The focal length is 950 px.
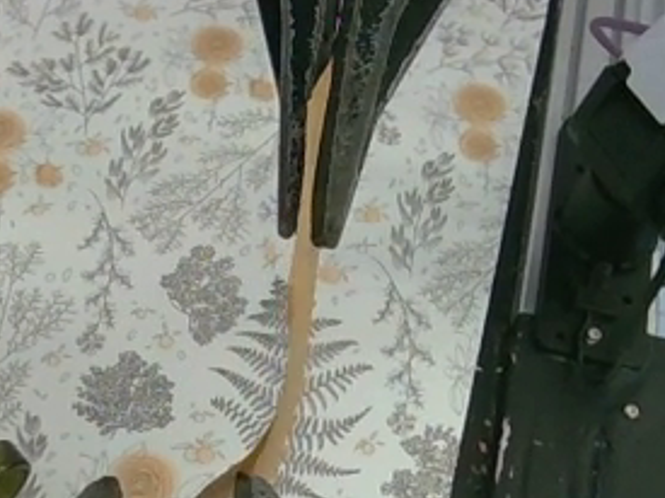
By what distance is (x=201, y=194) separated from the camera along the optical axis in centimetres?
66.9

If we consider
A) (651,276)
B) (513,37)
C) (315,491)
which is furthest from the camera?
(513,37)

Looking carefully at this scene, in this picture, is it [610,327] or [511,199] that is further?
[511,199]

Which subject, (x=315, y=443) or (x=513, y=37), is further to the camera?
(x=513, y=37)

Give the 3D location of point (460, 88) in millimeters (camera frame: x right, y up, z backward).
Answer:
(93, 118, -758)

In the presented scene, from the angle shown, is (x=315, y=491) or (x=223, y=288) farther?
(x=223, y=288)

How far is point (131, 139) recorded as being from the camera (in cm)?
68.6

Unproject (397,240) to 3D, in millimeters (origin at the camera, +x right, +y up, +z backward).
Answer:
(43, 4, -671)

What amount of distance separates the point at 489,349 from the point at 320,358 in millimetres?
113

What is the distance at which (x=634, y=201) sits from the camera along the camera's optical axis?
595 mm

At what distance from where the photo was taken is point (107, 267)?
24.56 inches

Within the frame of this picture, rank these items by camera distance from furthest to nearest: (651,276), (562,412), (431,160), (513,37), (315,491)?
(513,37)
(431,160)
(651,276)
(562,412)
(315,491)

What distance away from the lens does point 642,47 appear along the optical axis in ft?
1.87

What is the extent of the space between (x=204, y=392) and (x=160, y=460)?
0.174 ft

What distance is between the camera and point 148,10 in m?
0.76

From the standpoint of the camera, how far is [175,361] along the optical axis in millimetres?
593

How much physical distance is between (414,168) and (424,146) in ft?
0.07

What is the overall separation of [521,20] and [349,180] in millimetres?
670

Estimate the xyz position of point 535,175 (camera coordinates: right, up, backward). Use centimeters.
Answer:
(14.2, 5.0, -71.9)

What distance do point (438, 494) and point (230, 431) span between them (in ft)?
0.43

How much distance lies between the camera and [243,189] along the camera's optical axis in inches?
26.60

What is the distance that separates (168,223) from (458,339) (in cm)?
20.9

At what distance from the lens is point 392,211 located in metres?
0.69
